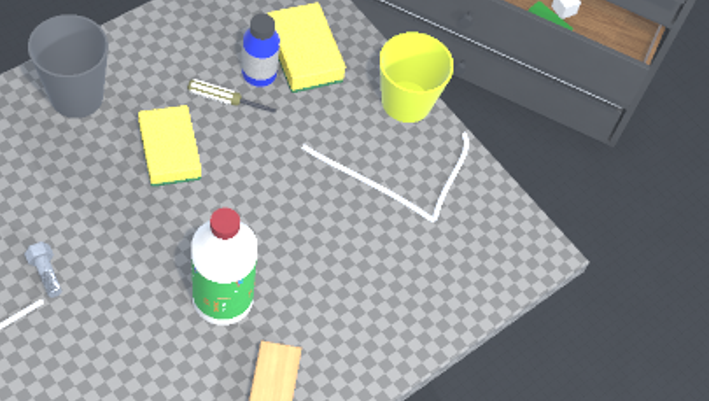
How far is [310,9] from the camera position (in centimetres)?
153.3

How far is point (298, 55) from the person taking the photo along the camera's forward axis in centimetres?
149.4

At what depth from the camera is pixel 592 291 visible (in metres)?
2.452

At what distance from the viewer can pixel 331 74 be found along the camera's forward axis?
1.495 metres

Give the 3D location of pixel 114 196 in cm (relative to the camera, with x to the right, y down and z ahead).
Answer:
(-28.3, -0.4, 140.0)

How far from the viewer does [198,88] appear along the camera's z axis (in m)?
1.473

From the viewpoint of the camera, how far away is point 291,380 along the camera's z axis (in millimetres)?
1276

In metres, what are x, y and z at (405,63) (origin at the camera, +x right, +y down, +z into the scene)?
(0.065, -0.173, 1.503)

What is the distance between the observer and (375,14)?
8.640 feet

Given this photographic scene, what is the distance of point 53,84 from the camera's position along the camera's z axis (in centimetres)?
137.7

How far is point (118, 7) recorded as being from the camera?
8.806 ft

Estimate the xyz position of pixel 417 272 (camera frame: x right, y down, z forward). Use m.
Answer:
(0.075, 0.085, 1.394)
